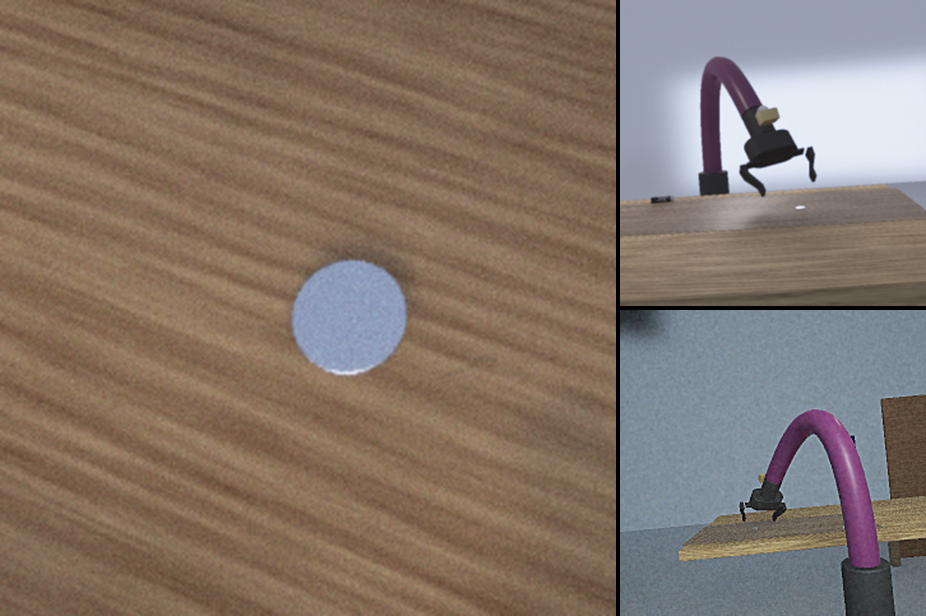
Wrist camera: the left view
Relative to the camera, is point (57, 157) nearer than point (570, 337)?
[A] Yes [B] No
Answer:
[B]
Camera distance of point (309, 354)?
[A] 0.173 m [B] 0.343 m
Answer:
[A]
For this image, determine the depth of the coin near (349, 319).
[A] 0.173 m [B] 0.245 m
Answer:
[A]
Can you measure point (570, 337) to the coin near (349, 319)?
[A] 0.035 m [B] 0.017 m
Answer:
[A]
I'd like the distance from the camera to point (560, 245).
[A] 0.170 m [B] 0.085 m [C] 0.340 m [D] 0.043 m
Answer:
[A]
